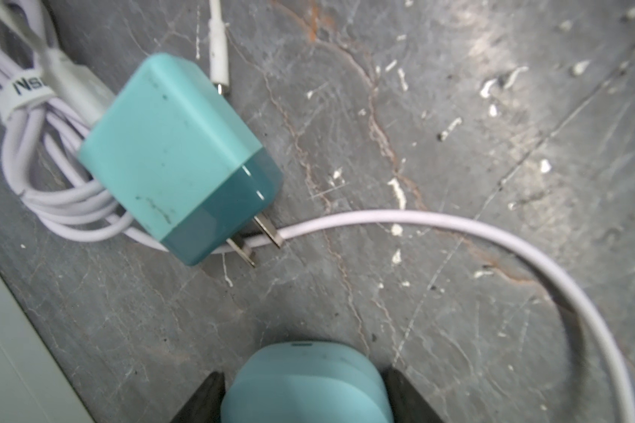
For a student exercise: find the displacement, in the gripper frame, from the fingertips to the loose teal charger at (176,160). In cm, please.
left by 3.5 / up by 7.3 / forward by 0.7
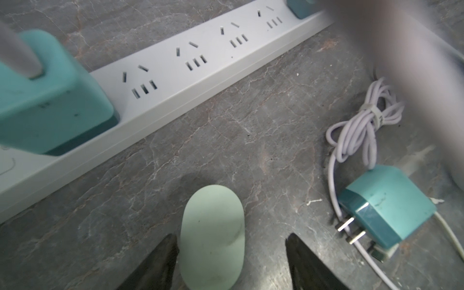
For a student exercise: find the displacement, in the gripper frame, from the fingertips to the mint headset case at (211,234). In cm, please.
left by 1.1 / up by 0.0 / forward by 0.3
